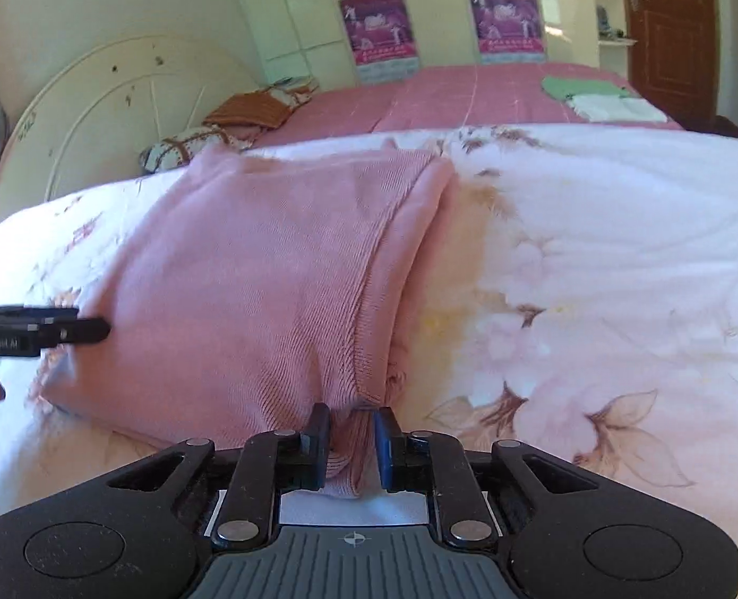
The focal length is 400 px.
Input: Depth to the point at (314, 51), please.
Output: 206.4 centimeters
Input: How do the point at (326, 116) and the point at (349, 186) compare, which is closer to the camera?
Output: the point at (349, 186)
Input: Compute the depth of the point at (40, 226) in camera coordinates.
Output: 56.0 centimeters
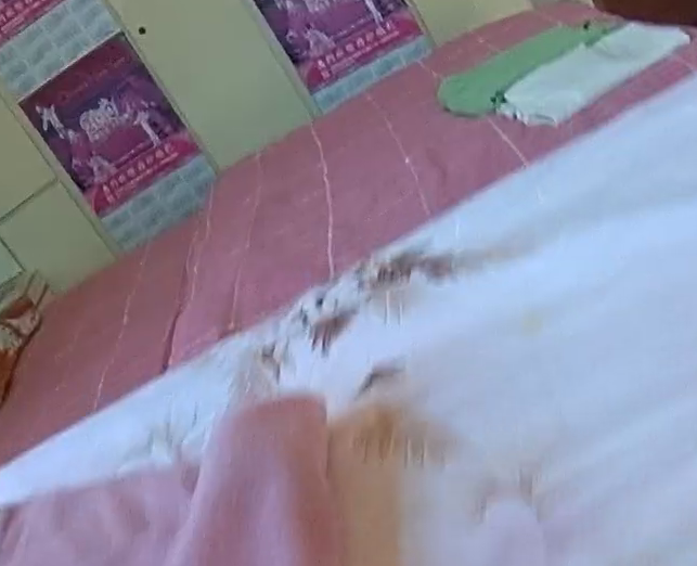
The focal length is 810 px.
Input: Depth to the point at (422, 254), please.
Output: 40.0 centimeters
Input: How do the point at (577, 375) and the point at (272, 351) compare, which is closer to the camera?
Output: the point at (577, 375)
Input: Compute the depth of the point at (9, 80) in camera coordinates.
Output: 221.1 centimeters
